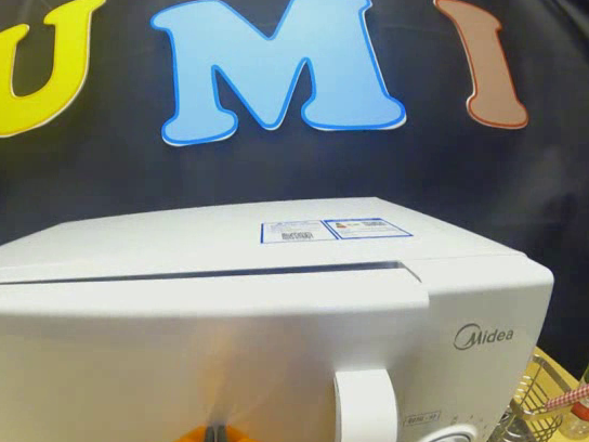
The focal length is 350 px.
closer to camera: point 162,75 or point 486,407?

point 486,407

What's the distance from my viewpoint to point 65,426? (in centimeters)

11.8cm

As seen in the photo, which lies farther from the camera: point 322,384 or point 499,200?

point 499,200

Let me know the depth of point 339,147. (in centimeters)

50.5cm

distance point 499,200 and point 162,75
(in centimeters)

56.6cm

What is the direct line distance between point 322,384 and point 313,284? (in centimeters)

4.3cm

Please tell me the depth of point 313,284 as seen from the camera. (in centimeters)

12.1cm

